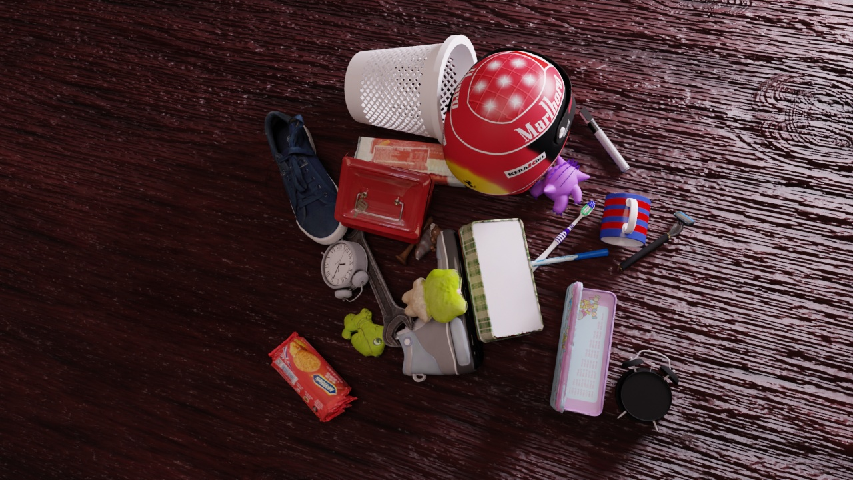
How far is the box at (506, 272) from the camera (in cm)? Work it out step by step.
Edge pixels: (488, 220), (511, 337)
Real size parallel to the image plane ≈ 20.6 cm
Size in the image = √((511 − 488)² + (337 − 220)²) = 119 px
Focal length ≈ 610 px
Distance = focal length × real size / size in the image = 610 × 20.6 / 119 = 105.6 cm
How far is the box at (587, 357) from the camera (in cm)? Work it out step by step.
Edge pixels: (593, 289), (575, 412)
Real size parallel to the image plane ≈ 20.5 cm
Size in the image = √((593 − 575)² + (412 − 289)²) = 124 px
Distance = focal length × real size / size in the image = 610 × 20.5 / 124 = 100.8 cm
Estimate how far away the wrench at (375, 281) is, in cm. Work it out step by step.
Edge pixels: (354, 229), (398, 347)
Real size parallel to the image plane ≈ 23.0 cm
Size in the image = √((398 − 354)² + (347 − 229)²) = 126 px
Distance = focal length × real size / size in the image = 610 × 23.0 / 126 = 111.3 cm
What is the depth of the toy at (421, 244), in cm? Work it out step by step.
Edge pixels: (437, 225), (403, 264)
Real size parallel to the image plane ≈ 9.6 cm
Size in the image = √((437 − 403)² + (264 − 225)²) = 52 px
Distance = focal length × real size / size in the image = 610 × 9.6 / 52 = 112.6 cm
